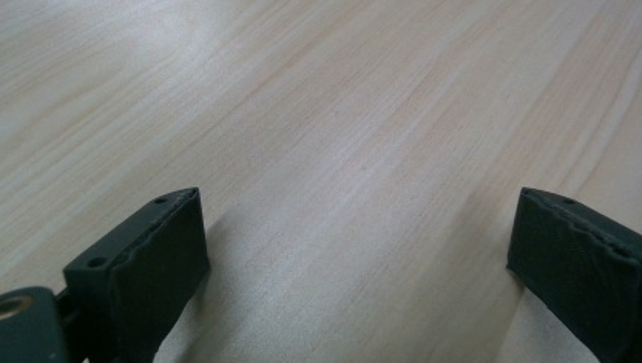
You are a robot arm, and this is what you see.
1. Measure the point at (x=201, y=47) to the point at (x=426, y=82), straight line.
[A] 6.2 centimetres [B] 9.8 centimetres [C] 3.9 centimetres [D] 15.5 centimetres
B
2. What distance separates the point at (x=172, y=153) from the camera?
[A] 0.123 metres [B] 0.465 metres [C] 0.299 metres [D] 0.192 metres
A
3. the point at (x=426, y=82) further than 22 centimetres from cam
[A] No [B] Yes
A
